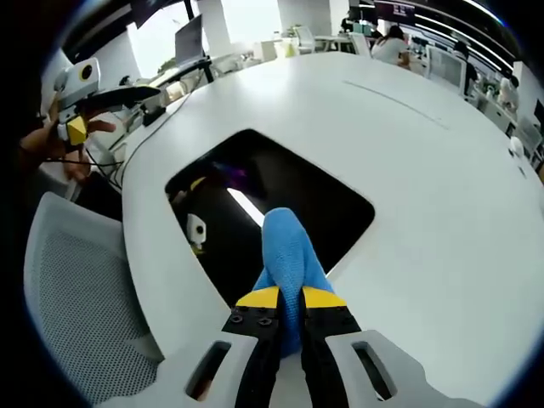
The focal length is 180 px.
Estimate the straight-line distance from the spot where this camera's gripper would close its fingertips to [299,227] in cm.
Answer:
4.2

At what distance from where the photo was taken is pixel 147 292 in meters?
0.139

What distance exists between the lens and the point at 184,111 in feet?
1.301

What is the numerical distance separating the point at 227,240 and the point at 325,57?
3.038ft

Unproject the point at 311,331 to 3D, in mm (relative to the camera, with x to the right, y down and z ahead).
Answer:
(13, 54, 65)

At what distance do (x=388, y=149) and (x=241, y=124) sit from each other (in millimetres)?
236

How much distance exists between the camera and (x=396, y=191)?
16.9 centimetres

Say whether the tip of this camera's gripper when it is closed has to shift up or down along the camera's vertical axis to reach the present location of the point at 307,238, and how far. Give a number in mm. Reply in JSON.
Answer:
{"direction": "up", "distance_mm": 33}

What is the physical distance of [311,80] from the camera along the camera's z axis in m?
0.390

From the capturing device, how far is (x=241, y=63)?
138.80 inches

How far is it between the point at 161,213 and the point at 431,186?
344mm

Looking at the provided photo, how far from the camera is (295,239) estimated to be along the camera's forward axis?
123 mm

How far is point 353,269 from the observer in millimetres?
134

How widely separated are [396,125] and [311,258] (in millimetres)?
277

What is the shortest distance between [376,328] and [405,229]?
96 mm

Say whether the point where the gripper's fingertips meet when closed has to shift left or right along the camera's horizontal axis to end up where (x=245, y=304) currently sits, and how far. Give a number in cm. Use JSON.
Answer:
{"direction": "left", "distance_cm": 3.1}

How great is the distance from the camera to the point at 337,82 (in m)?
0.372

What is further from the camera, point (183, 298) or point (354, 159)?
point (354, 159)

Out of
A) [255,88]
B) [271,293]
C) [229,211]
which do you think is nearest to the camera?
[271,293]

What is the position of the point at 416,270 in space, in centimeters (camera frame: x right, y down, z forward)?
(12.0, 5.6, 12.1)

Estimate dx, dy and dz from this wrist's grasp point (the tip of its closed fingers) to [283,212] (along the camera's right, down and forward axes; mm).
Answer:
(-10, -52, 11)

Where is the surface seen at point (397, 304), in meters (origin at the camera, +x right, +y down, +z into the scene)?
(0.095, 0.079, 0.110)

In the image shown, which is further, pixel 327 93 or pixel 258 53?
pixel 258 53

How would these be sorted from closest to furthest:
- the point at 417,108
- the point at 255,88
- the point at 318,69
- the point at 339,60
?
the point at 417,108
the point at 255,88
the point at 318,69
the point at 339,60

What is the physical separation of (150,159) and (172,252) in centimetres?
24.3

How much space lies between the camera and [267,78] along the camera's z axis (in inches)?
17.38

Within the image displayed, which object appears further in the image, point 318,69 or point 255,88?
point 318,69
